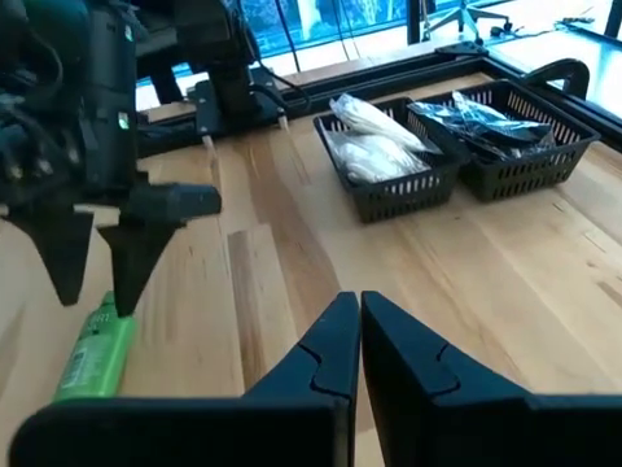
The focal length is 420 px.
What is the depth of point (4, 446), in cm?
27.9
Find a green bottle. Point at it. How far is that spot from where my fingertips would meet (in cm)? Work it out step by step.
Where the fingertips would meet: at (366, 305), depth ≈ 10.9 cm
Green bottle: at (90, 380), depth ≈ 28.2 cm
Forward = object depth - fingertip depth = 28.2 - 10.9 = 17.3 cm
Right of the fingertips ≈ -17.0 cm
Down from the fingertips ≈ 8.1 cm
Total distance = sqrt(forward^2 + right^2 + down^2) = sqrt(17.3^2 + (-17.0)^2 + 8.1^2) = 25.6 cm
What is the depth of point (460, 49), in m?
0.65
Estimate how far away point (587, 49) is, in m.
2.74
